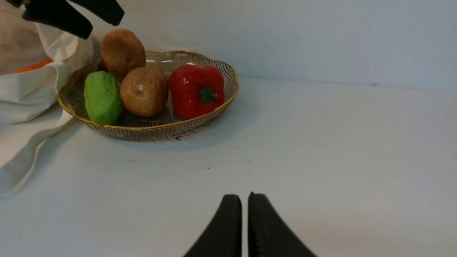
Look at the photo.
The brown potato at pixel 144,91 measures 0.06m across.
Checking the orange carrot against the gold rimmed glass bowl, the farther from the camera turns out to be the orange carrot.
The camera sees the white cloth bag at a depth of 0.42m.
